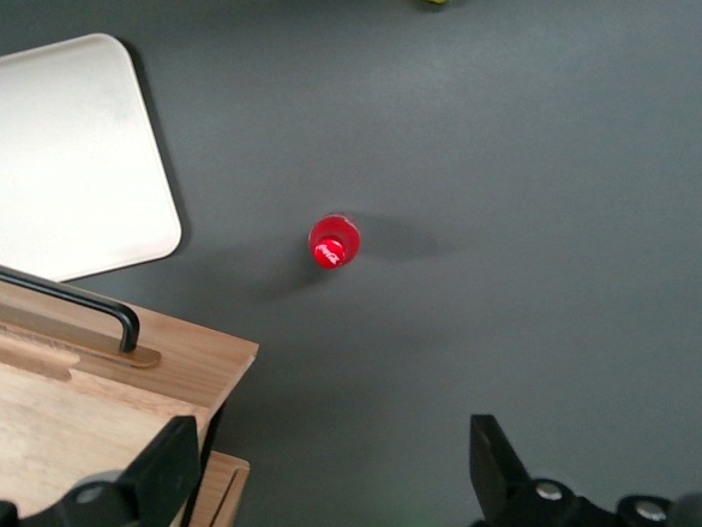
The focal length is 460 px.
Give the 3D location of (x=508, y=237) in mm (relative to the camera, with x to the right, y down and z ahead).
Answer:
(201, -34, 588)

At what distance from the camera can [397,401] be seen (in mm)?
626

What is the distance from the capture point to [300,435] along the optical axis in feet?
2.08

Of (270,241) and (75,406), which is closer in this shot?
(75,406)

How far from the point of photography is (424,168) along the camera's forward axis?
1.886ft

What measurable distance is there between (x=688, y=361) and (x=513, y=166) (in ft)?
1.19

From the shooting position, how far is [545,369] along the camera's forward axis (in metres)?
0.62

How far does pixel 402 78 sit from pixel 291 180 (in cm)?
18.4

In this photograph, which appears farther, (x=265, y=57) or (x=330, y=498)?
(x=330, y=498)

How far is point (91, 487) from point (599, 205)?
0.62m

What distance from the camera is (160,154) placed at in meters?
0.57

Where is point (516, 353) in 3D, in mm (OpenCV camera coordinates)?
(222, 121, 614)

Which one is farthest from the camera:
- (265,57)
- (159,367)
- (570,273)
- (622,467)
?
(622,467)

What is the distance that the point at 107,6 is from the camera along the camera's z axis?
547mm

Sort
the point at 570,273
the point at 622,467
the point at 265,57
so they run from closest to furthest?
the point at 265,57 → the point at 570,273 → the point at 622,467

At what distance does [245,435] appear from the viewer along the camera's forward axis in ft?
2.09

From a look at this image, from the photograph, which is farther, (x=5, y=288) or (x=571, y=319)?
(x=571, y=319)

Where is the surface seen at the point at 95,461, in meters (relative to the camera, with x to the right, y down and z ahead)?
(-0.197, 0.153, 0.356)

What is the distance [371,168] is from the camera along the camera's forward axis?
57.6cm

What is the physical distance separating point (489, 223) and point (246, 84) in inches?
13.60

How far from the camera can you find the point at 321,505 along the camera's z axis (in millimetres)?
654

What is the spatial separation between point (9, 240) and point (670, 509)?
71.2cm

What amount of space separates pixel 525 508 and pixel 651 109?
626mm
